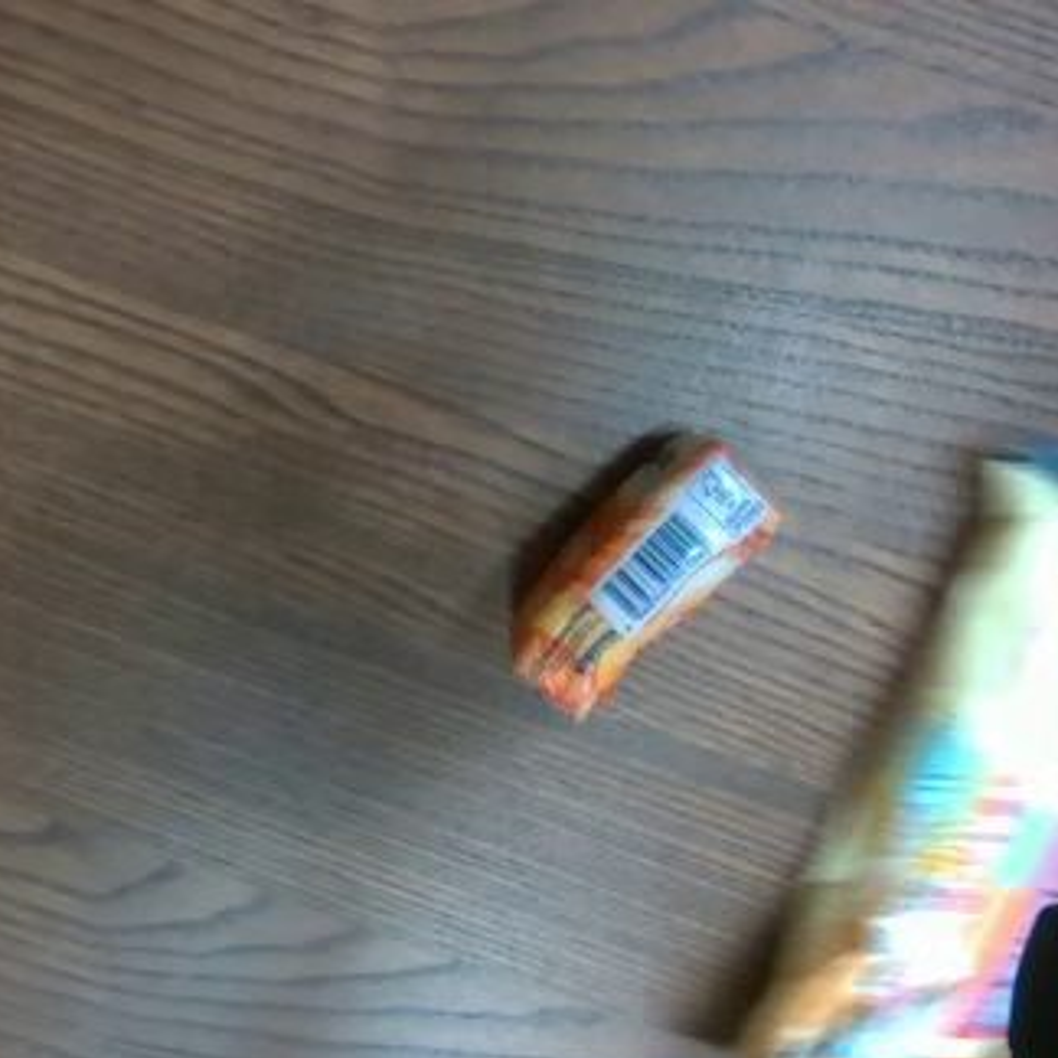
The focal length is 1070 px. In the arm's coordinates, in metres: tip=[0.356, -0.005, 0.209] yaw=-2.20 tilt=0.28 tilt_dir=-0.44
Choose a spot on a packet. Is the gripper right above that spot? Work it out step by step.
Packet: at (684, 524)
Where the gripper would land: (480, 576)
Error right in the image ≈ 0.049 m
Error up in the image ≈ 0.022 m
Image right, in the arm's axes = (cos(yaw), sin(yaw)) = (cos(-2.20), sin(-2.20)) = (-0.589, -0.808)
Image up, in the arm's axes = (-sin(yaw), cos(yaw)) = (0.808, -0.589)
Move = error right × image right + error up × image up = 0.049 × (-0.589, -0.808) + 0.022 × (0.808, -0.589) = (-0.011, -0.053) m
Goal = tip + move = (0.356, -0.005) + (-0.011, -0.053) = (0.345, -0.058) m
Length of the move = √((-0.011)² + (-0.053)²) = 0.054 m
Lined up (within 0.02 m)? 0.054 ≥ 0.02, so no
